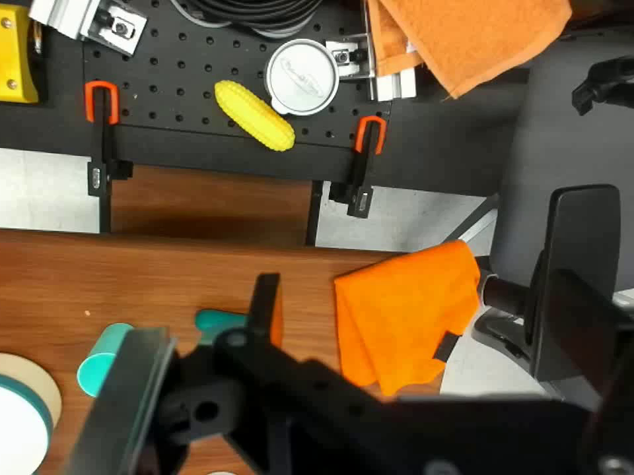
Q1. How far does the camera sit from point (x=455, y=110) (inches)? Number only.
A1. 19.8

Q2. If I'm looking through this camera, how far away is point (x=555, y=316) (inches)? Number only.
A2. 6.1

Q3. Point (x=518, y=437) and point (x=455, y=110): distance (inches)? Number only.
A3. 18.3

